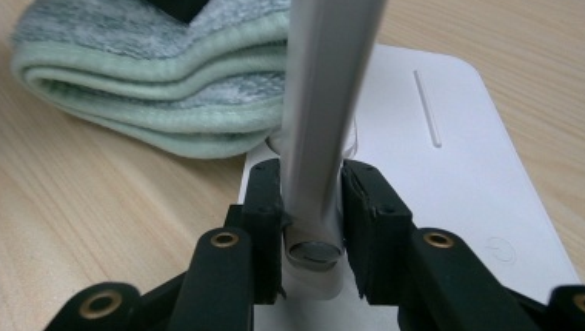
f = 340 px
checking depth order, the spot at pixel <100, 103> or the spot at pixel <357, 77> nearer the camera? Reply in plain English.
Of the spot at pixel <357, 77> and the spot at pixel <100, 103>, the one nearer the lens is the spot at pixel <357, 77>.
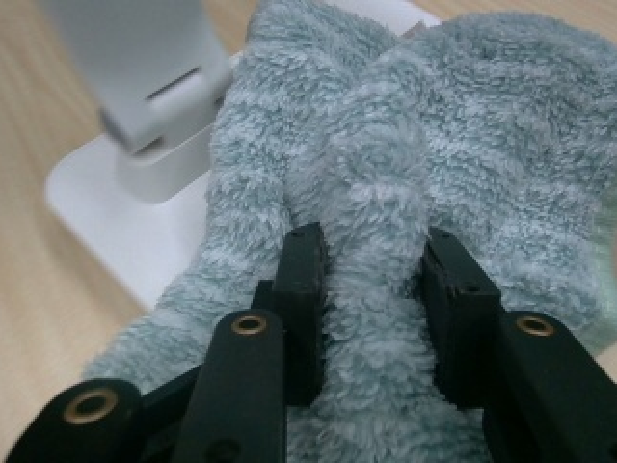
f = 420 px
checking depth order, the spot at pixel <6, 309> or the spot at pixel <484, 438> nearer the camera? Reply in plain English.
Of the spot at pixel <484, 438> and the spot at pixel <6, 309>, the one nearer the lens is the spot at pixel <484, 438>.
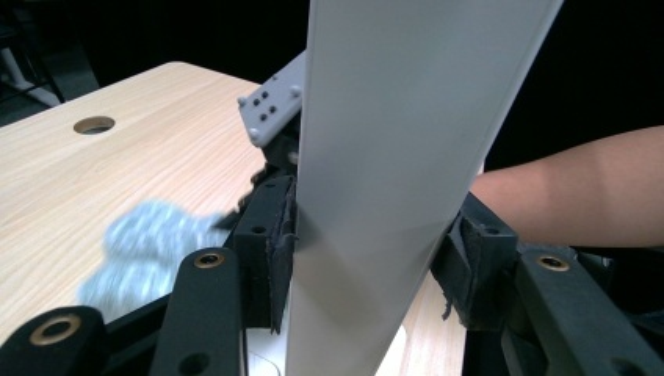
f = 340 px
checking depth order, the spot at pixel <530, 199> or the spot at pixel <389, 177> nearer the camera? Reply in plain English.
Of the spot at pixel <389, 177> and the spot at pixel <530, 199>, the one nearer the lens is the spot at pixel <389, 177>.
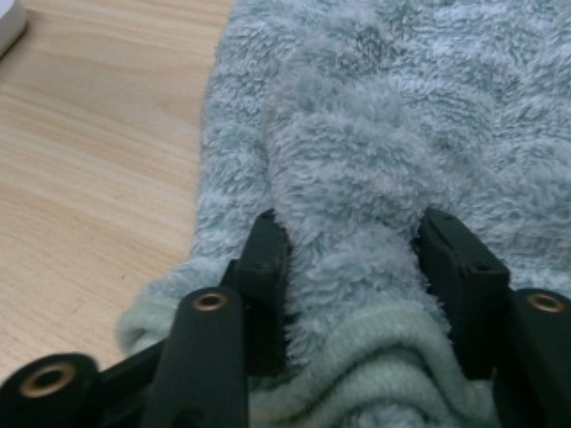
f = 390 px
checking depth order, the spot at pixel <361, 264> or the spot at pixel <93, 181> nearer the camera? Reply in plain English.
Of the spot at pixel <93, 181> and the spot at pixel <361, 264>, the one nearer the lens is the spot at pixel <361, 264>.
